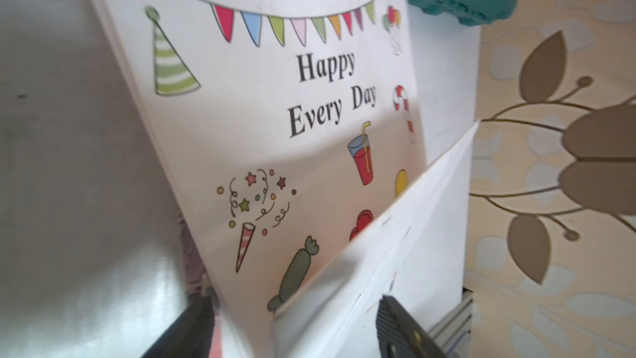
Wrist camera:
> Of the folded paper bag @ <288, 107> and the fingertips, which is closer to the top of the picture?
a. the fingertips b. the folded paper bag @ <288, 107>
b
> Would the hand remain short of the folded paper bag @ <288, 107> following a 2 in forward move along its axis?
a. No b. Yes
b
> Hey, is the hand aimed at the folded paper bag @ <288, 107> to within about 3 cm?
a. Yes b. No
b
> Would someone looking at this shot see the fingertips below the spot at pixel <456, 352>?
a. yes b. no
b
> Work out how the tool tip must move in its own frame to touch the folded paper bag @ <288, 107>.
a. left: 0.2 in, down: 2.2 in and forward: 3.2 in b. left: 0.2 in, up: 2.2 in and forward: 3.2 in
b
